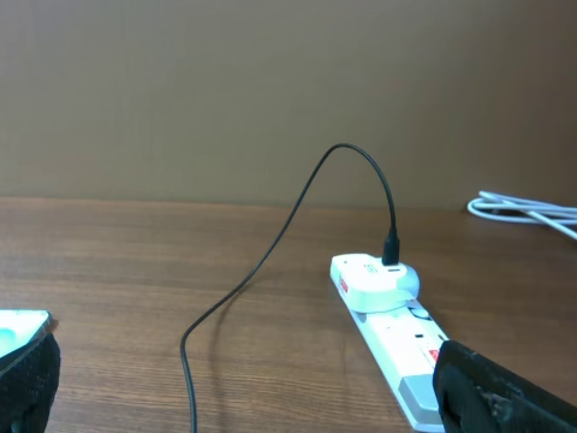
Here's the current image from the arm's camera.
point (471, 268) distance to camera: 50.2 cm
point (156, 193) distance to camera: 63.7 cm
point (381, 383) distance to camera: 32.8 cm
